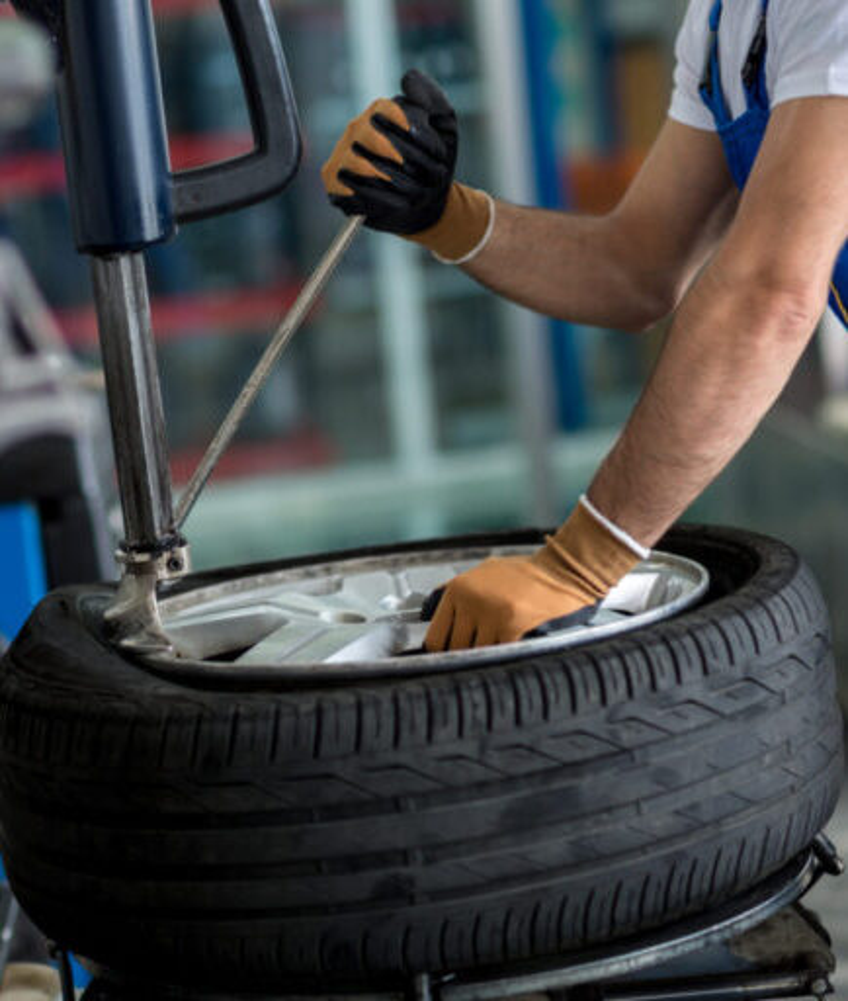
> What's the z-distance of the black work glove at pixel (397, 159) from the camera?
2.05 m
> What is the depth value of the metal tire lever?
1.69 m
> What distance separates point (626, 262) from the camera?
2.35 m
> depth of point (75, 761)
1.49 m
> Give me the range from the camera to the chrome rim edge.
1.80 m
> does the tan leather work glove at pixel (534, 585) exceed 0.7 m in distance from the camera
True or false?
true
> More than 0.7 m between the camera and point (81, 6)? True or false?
true
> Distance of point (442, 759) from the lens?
1.42 m
